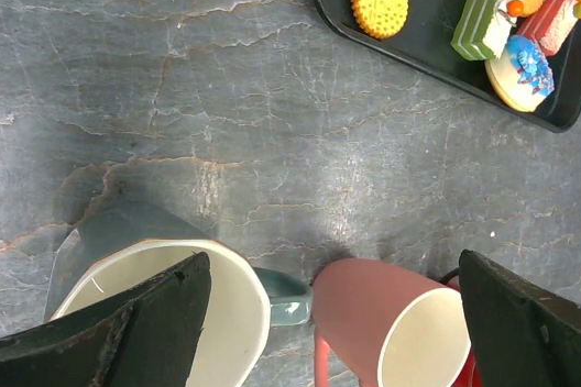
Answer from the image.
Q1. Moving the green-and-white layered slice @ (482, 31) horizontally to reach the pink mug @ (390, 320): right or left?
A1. left

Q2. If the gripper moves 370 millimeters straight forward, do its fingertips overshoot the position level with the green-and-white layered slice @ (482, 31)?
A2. yes

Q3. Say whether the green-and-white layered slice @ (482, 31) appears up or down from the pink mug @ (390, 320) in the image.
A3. up

